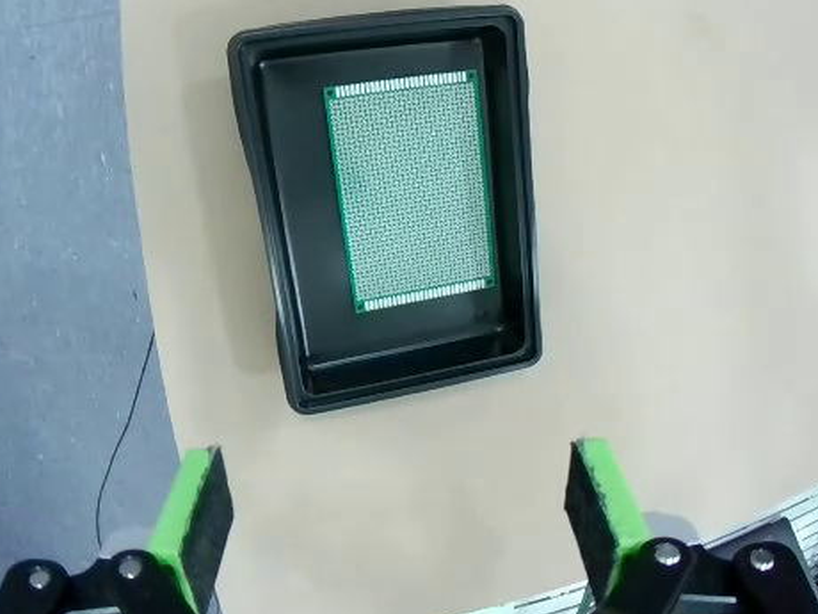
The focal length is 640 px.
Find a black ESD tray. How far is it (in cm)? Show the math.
Pixel: (345, 356)
Opposite edges: (262, 223), (530, 187)
Apparent span = √((530 − 262)² + (223 − 187)²) = 270 px
Actual span ≈ 13.2 cm
Depth = focal length × actual span / apparent span = 640 × 13.2 / 270 = 31.3 cm
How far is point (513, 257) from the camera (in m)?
0.332
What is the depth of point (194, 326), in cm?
32.4
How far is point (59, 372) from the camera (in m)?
1.175
